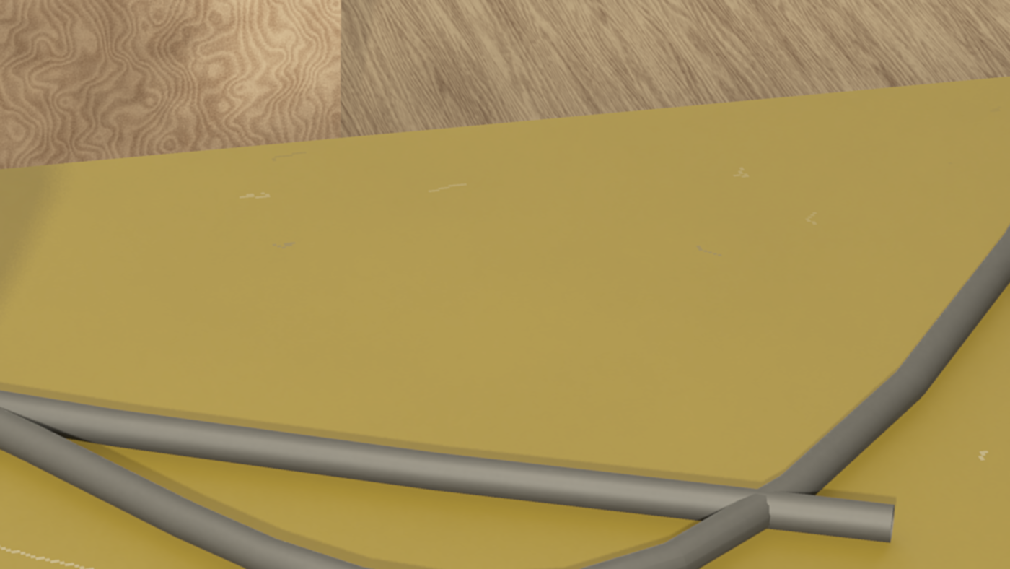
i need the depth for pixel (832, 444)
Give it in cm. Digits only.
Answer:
67.4
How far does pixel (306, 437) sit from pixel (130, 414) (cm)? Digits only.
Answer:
3.1
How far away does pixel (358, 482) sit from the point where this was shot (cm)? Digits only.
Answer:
67.2
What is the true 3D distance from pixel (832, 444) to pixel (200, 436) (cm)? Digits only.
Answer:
10.6
